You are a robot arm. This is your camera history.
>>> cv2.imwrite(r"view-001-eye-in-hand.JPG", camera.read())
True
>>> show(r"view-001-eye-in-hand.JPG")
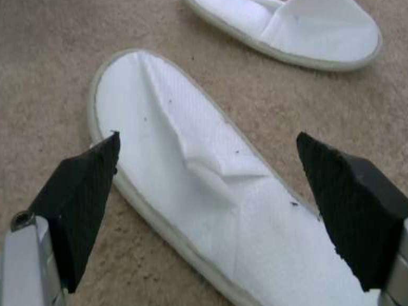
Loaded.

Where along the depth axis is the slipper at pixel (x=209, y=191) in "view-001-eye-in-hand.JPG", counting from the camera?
6.5 inches
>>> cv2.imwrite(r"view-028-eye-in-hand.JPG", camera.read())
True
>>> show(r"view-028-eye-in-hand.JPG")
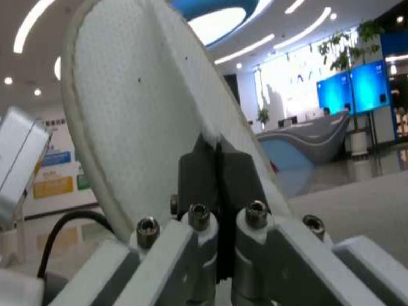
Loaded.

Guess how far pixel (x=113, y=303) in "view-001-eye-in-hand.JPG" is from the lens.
5.7 inches
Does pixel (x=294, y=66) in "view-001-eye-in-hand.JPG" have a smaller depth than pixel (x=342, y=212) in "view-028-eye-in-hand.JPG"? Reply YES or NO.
YES
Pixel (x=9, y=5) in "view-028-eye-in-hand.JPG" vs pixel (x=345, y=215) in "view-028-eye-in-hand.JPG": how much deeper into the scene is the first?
62.4 inches
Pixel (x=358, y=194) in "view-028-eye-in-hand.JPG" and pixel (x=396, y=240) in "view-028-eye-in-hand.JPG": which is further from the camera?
pixel (x=358, y=194) in "view-028-eye-in-hand.JPG"
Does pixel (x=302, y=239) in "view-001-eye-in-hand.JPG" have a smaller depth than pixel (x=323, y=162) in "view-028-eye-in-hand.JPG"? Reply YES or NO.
YES
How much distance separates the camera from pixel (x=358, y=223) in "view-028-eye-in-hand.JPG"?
68.3 inches
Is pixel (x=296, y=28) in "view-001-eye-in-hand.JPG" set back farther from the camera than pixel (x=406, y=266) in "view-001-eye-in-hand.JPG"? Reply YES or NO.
YES
